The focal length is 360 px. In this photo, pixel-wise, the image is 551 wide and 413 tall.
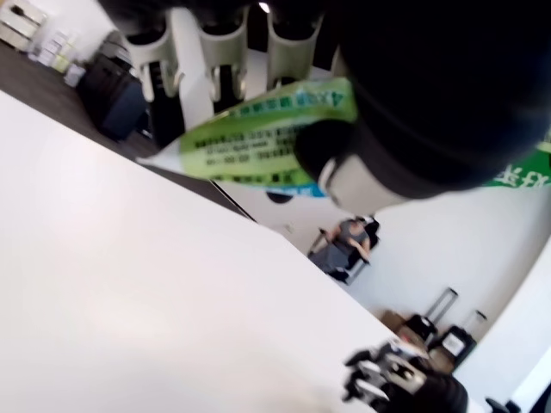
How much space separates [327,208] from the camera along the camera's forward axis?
4.073 m

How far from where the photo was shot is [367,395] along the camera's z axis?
242 millimetres
